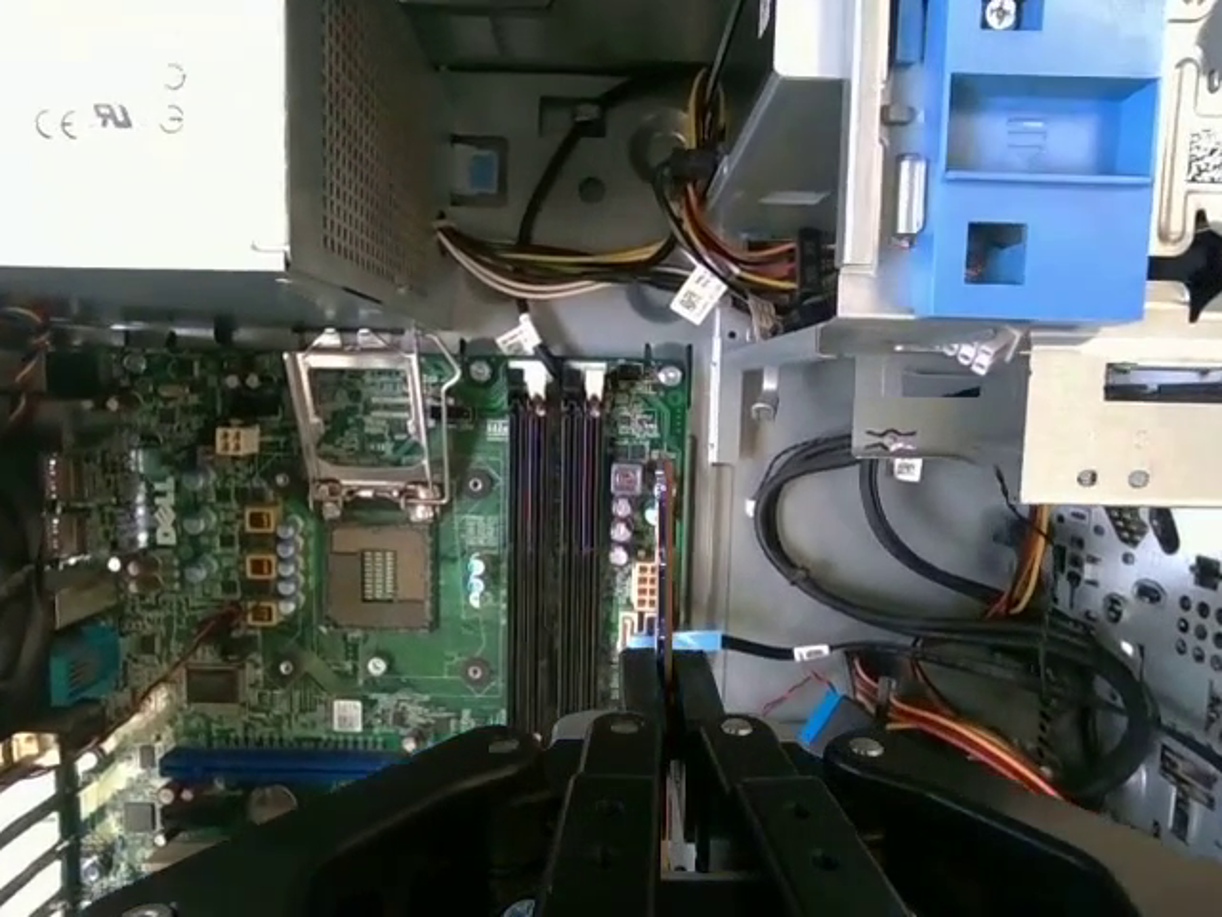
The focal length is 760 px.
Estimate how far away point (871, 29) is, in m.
0.13
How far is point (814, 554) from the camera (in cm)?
31.1
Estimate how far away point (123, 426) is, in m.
0.29
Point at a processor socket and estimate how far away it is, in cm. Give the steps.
Position in the image: (373, 562)
Edges: (329, 577), (430, 577)
Apparent size = 430 - 329 = 101 px
True size ≈ 3.9 cm
Distance = focal length * true size / apparent size = 760 * 3.9 / 101 = 29.3 cm
